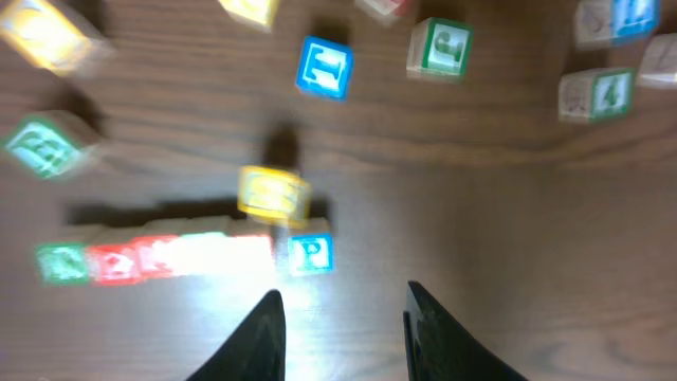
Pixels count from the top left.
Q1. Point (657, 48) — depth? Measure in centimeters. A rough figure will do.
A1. 25 centimeters

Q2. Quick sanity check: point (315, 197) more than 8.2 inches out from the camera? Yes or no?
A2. yes

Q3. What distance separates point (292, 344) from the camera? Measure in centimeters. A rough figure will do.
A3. 30 centimeters

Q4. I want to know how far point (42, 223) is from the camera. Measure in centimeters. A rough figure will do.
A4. 24 centimeters

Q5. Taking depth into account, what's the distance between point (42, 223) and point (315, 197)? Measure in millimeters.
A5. 197 millimeters

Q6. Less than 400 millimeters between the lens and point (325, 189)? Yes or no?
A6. yes

